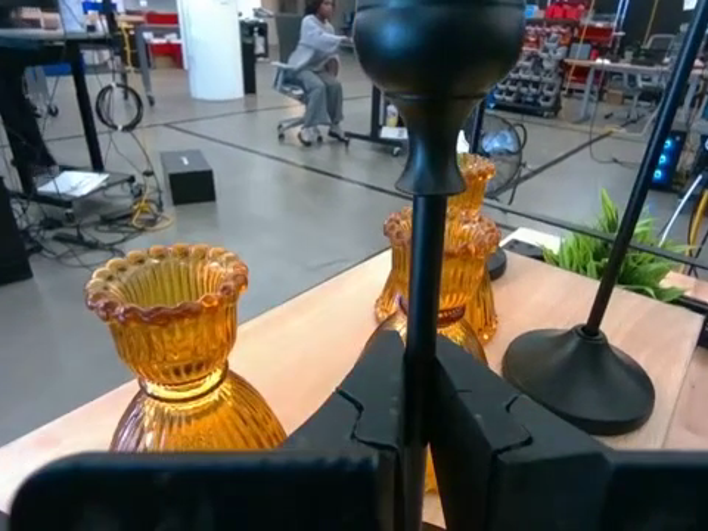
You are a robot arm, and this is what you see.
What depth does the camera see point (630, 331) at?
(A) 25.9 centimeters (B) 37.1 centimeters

(A)

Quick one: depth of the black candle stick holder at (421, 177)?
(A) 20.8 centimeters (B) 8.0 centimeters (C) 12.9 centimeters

(B)

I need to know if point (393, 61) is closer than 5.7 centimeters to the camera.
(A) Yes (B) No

(B)

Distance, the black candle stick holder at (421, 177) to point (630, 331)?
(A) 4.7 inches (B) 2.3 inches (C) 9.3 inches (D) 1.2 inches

(C)

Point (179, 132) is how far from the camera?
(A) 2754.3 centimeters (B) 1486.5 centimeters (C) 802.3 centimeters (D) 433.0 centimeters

(D)

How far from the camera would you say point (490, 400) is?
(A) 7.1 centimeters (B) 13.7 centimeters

(A)

